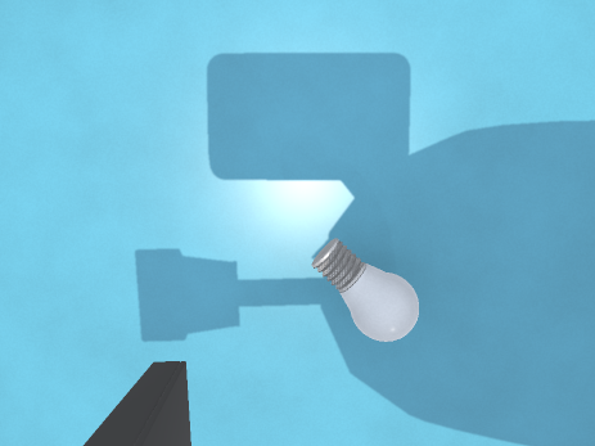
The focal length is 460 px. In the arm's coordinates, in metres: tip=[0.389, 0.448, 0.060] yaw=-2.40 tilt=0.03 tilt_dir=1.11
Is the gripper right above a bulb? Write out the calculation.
Bulb: at (369, 293)
Spot straight below the gripper: (396, 309)
Error right in the image ≈ -0.009 m
Error up in the image ≈ 0.005 m
Image right, in the arm's axes = (cos(yaw), sin(yaw)) = (cos(-2.40), sin(-2.40)) = (-0.737, -0.675)
Image up, in the arm's axes = (-sin(yaw), cos(yaw)) = (0.675, -0.737)
Move = error right * image right + error up * image up = -0.009 * (-0.737, -0.675) + 0.005 * (0.675, -0.737) = (0.010, 0.002) m
Goal = tip + move = (0.389, 0.448) + (0.010, 0.002) = (0.399, 0.450) m
Length of the move = sqrt(0.010^2 + 0.002^2) = 0.010 m
Lined up (within 0.02 m)? 0.010 < 0.02, so yes
